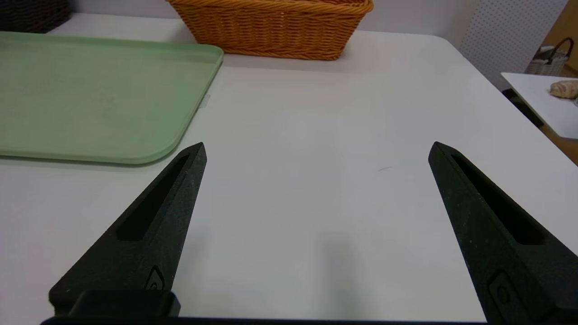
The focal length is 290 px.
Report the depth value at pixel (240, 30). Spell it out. seventeen inches
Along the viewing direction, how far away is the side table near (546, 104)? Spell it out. thirty-seven inches
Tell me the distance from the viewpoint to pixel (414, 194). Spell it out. ten inches
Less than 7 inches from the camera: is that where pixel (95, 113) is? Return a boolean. false
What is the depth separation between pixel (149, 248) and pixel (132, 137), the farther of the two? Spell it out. nine inches
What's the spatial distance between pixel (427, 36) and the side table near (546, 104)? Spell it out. twenty-six inches
